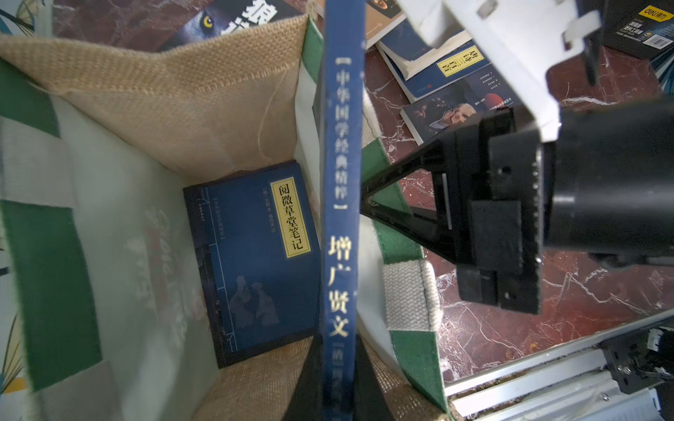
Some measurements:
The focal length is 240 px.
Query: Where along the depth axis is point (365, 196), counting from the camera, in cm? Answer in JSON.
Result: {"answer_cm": 16.0}
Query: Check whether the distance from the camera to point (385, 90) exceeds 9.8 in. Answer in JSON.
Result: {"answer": true}
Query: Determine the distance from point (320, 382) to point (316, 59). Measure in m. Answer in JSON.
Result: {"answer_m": 0.159}
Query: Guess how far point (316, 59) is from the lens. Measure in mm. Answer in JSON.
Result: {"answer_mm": 150}
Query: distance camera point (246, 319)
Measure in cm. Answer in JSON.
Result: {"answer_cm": 27.8}
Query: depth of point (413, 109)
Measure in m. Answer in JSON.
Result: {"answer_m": 0.397}
